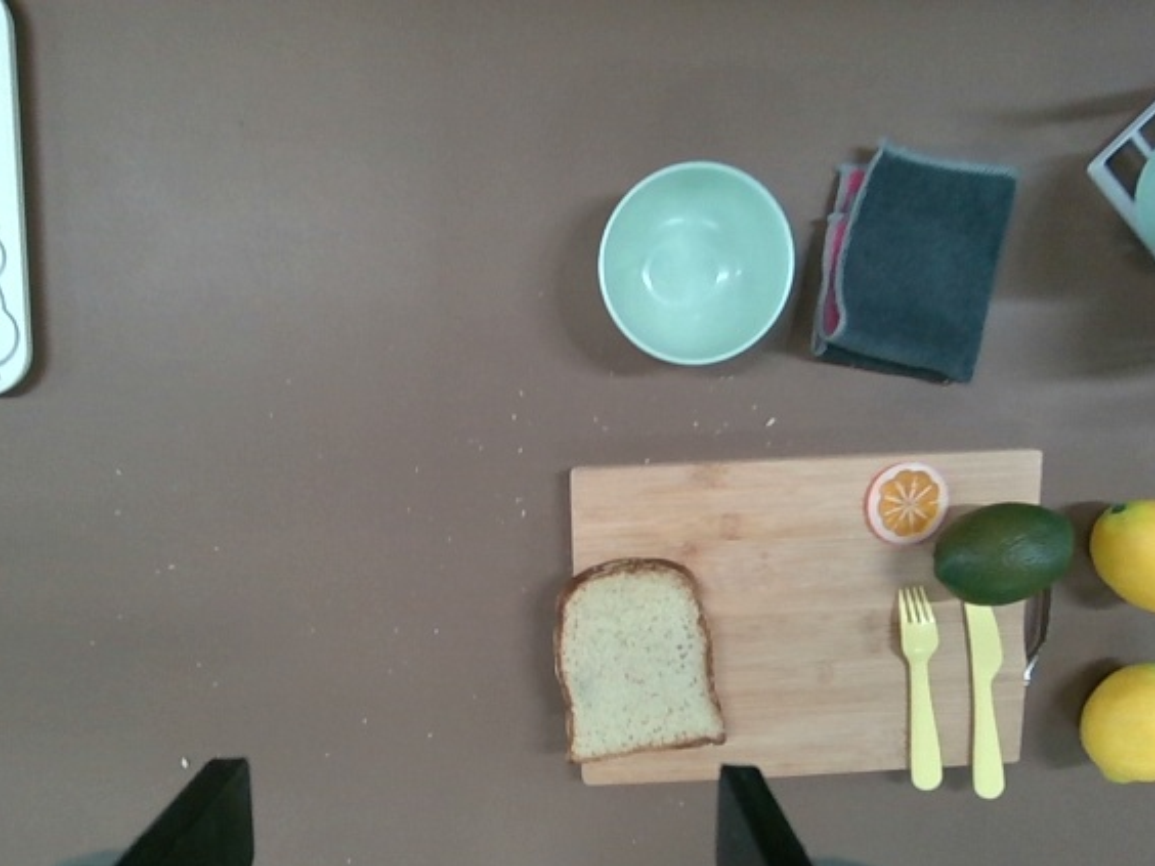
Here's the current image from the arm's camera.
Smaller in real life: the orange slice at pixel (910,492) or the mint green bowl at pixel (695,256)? orange slice
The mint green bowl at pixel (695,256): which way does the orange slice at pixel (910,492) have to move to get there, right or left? left
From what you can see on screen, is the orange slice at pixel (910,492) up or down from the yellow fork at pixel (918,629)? up
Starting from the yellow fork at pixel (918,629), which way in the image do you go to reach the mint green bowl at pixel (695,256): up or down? up
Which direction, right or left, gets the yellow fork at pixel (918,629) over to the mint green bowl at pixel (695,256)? left
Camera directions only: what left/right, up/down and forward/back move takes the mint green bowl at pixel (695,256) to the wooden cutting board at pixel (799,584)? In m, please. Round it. right 0.08, down 0.22, forward 0.04
